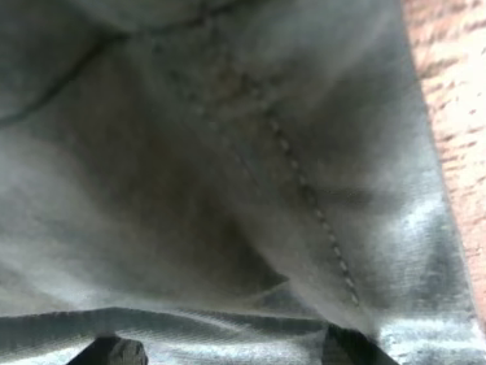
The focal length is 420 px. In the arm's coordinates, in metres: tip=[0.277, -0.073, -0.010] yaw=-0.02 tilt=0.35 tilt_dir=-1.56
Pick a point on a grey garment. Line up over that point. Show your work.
Grey garment: pixel (128, 155)
Going straight down, the gripper lands at: (229, 336)
Gap right in the picture ≈ -0.015 m
Gap up in the picture ≈ 0.053 m
Picture right, in the arm's axes = (cos(yaw), sin(yaw)) = (cos(-0.02), sin(-0.02)) = (1.000, -0.020)
Picture up, in the arm's axes = (-sin(yaw), cos(yaw)) = (0.020, 1.000)
Move = gap right × picture right + gap up × picture up = -0.015 × (1.000, -0.020) + 0.053 × (0.020, 1.000) = (-0.014, 0.053) m
New position = tip + move = (0.277, -0.073) + (-0.014, 0.053) = (0.263, -0.020) m
Length of the move = √((-0.014)² + 0.053²) = 0.055 m
Lined up before the move (within 0.02 m)? 0.055 ≥ 0.02, so no
